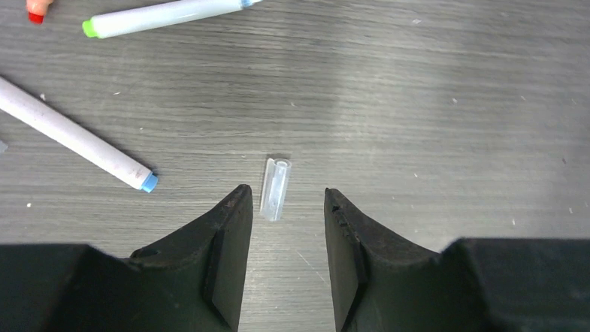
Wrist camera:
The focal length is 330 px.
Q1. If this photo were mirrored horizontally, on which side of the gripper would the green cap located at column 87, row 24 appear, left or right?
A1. Right

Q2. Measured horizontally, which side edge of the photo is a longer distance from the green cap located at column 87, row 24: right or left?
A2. Right

